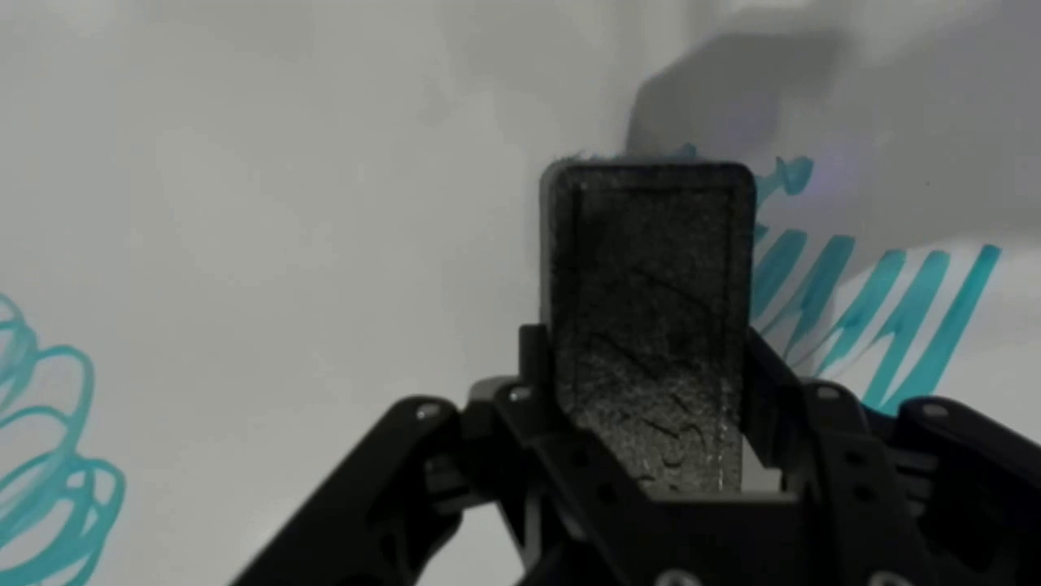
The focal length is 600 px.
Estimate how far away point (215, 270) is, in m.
0.18
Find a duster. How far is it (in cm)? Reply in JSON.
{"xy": [651, 286], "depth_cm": 14.0}
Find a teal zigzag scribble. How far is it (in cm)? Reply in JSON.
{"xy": [902, 317], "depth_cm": 19.3}
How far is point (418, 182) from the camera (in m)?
0.18
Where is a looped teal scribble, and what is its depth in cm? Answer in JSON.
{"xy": [56, 464], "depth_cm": 18.3}
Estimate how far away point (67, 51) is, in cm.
17.3
